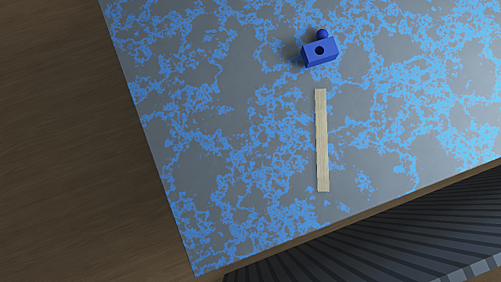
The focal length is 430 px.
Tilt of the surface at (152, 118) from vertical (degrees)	90 deg
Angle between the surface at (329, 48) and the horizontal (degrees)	0 deg
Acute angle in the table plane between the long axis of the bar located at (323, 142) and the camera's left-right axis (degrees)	90 deg
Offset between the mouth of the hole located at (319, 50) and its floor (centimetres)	4 cm
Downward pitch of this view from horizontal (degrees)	81 deg
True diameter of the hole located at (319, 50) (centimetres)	2 cm
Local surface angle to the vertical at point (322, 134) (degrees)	90 deg
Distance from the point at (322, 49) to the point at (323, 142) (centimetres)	22 cm
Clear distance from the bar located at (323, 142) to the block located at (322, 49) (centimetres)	6 cm
